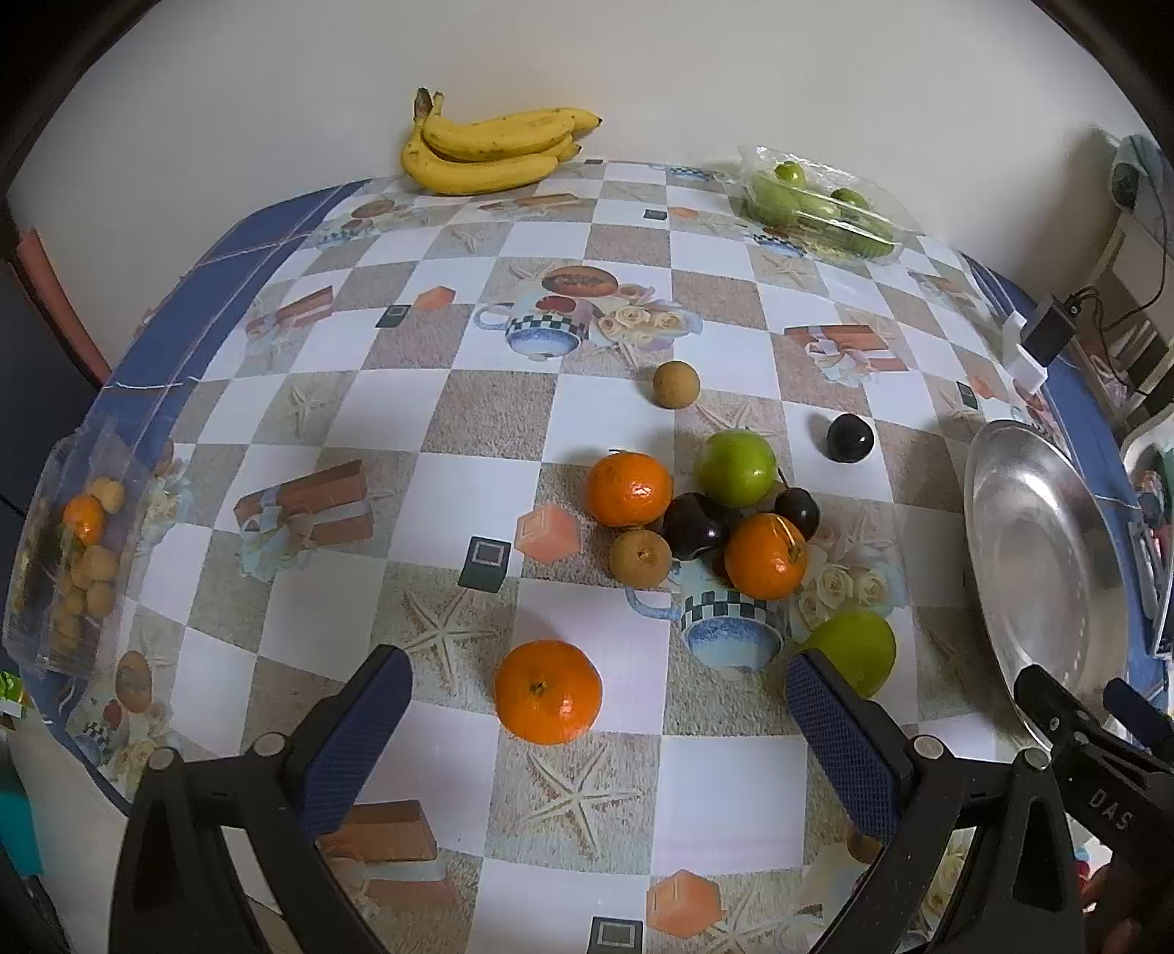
Q: Moving sideways at a steady speed, the single plum would exit the picture slowest by heading which way, left or right?
1: left
2: right
A: 1
Q: If an object at the centre and the single plum were listed from left to right, would the single plum be listed after or before the centre object?
1: after
2: before
A: 1
Q: If detections are sorted by top-left-origin y in ascending order, which comes first, the lone orange at x=549, y=690 or the green apple?
1: the lone orange
2: the green apple
A: 2
Q: To make the green apple's bounding box enclose the lone orange at x=549, y=690 as well, do you extend it on the right or left side?
1: left
2: right
A: 1
Q: Scanning the image column by column from left to right, which do you reach first, the green apple or the lone orange at x=549, y=690?
1: the lone orange
2: the green apple
A: 1
